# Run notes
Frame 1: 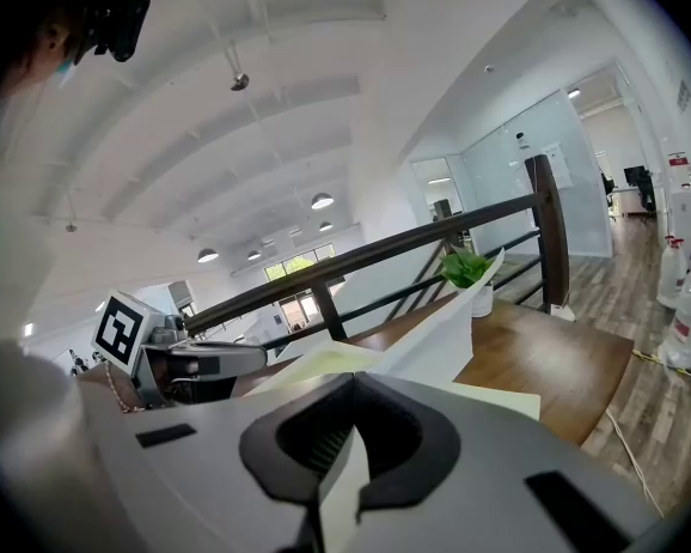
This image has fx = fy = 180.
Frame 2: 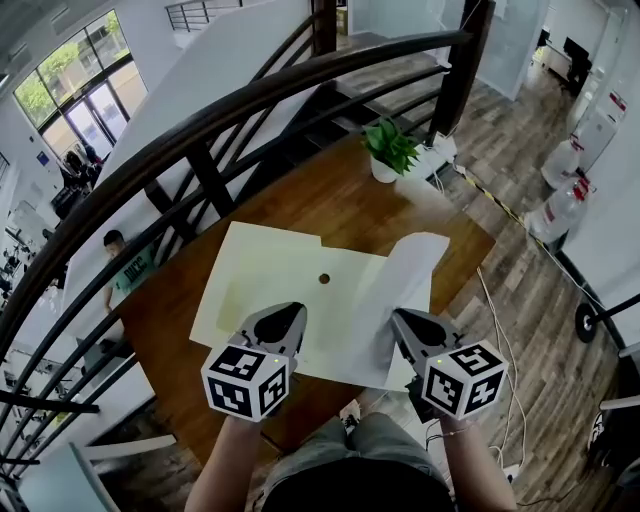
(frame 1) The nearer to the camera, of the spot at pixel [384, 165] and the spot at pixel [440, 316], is the spot at pixel [440, 316].
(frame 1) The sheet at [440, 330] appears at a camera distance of 0.13 meters.
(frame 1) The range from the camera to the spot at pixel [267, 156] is 3.32 meters.
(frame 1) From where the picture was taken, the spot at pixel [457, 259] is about 0.43 meters away.
